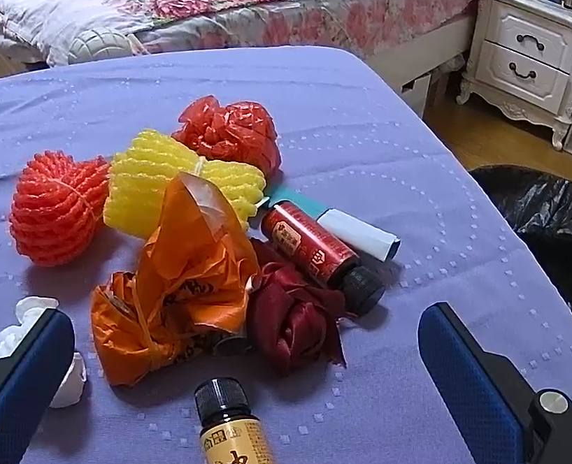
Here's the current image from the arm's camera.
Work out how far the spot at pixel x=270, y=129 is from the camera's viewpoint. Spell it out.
Two hundred sixty-two millimetres.

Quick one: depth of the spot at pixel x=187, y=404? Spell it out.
One hundred sixty-six millimetres.

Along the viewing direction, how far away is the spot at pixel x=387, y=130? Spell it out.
Three hundred twenty-eight millimetres.

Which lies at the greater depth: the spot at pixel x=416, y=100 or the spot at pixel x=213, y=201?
The spot at pixel x=416, y=100.

